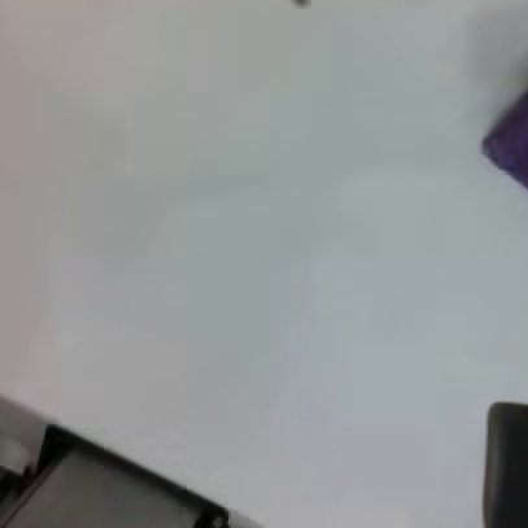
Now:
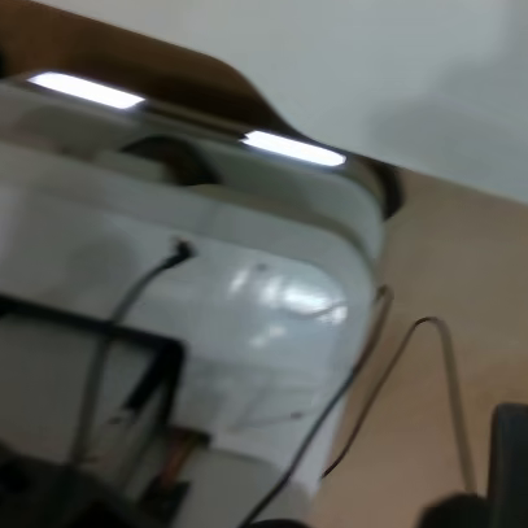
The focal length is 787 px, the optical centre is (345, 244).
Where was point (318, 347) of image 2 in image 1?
out of view
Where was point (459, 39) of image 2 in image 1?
out of view
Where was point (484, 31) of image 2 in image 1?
out of view
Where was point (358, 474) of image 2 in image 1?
out of view
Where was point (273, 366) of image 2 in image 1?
out of view
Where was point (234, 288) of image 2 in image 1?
out of view
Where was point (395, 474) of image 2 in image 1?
out of view
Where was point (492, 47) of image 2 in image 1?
out of view
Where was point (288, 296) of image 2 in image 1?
out of view
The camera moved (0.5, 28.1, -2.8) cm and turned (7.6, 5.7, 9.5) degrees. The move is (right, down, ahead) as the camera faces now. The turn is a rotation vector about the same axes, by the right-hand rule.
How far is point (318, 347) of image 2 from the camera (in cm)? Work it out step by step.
Same point in image 1: out of view, so can't triangulate
Depth by eye ≈ 45.2 cm
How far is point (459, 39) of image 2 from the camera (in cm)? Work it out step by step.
Same point in image 1: out of view, so can't triangulate
Depth by eye ≈ 37.0 cm
